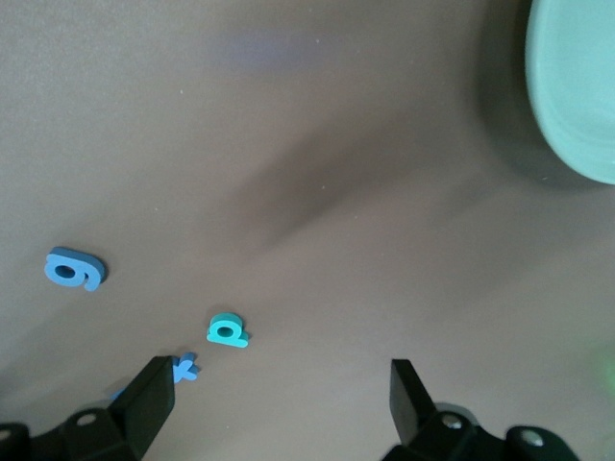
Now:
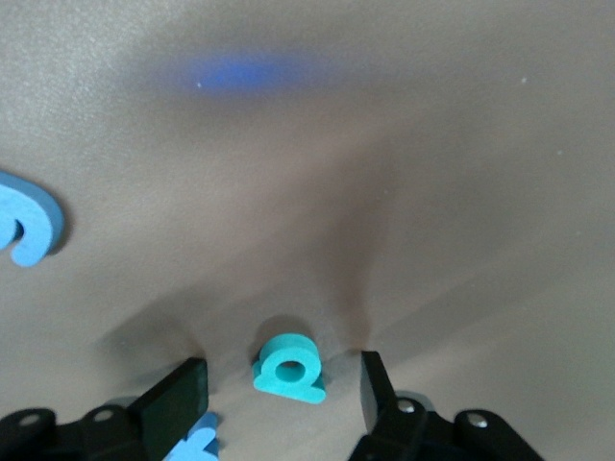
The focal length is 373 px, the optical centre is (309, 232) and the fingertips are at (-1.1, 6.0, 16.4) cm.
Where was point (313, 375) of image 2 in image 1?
[238, 333]
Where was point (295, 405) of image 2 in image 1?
[231, 348]
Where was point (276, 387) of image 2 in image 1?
[219, 339]
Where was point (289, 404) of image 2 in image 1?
[228, 348]
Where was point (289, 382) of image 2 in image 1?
[226, 337]
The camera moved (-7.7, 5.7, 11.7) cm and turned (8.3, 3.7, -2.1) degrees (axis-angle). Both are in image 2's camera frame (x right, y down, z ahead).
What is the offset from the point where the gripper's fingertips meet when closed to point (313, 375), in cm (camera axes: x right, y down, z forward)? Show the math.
Same point in image 1: (238, 333)
Lens distortion: small
With the camera's turn undone = (238, 333) rotated by (-8.3, -3.7, 2.1) degrees = (203, 393)
Shift in x = 203 - 313 = -110 px
Pixels from centre = 203 - 309 = -106 px
Depth = (focal length * move right - pixels from centre * move ahead) / shift = (373 * (-7.7) - (-106) * 11.7) / (-110) = (-2872.1 - (-1240.2)) / (-110) = -1631.9 / (-110) = 14.8 cm
Right of the camera = (x - centre x) * depth / focal length = (313 - 309) * 14.8 / 373 = 0.2 cm
Down from the camera = (y - centre y) * depth / focal length = (375 - 232) * 14.8 / 373 = 5.7 cm
From the fingertips = (right, down, depth) - fingertips = (0.2, 5.7, 14.8) - (-1.1, 6.0, 16.4) = (1.3, -0.3, -1.6) cm
If I closed now, would that point be between the fingertips? yes
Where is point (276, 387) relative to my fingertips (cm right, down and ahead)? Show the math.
Same point in image 1: (219, 339)
Lens distortion: small
With the camera's turn undone = (219, 339) rotated by (-8.3, -3.7, 2.1) degrees = (182, 399)
Shift in x = 182 - 276 = -94 px
Pixels from centre = 182 - 309 = -127 px
Depth = (focal length * move right - pixels from centre * move ahead) / shift = (373 * (-7.7) - (-127) * 11.7) / (-94) = (-2872.1 - (-1485.9)) / (-94) = -1386.2 / (-94) = 14.7 cm
Right of the camera = (x - centre x) * depth / focal length = (276 - 309) * 14.7 / 373 = -1.3 cm
Down from the camera = (y - centre y) * depth / focal length = (387 - 232) * 14.7 / 373 = 6.1 cm
From the fingertips = (right, down, depth) - fingertips = (-1.3, 6.1, 14.7) - (-1.1, 6.0, 16.4) = (-0.2, 0.1, -1.7) cm
If I closed now, would that point be between the fingertips? yes
